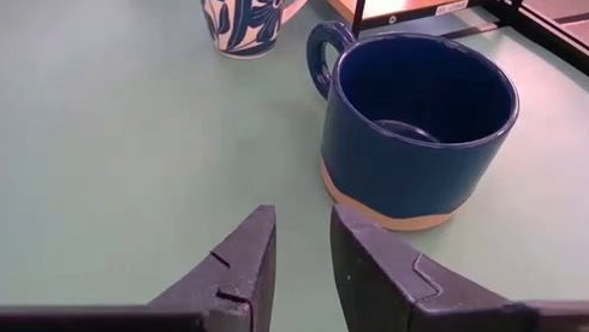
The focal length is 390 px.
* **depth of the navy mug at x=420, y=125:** 305 mm
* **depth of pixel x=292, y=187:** 277 mm
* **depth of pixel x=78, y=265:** 230 mm
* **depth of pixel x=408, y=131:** 308 mm
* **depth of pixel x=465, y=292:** 63 mm
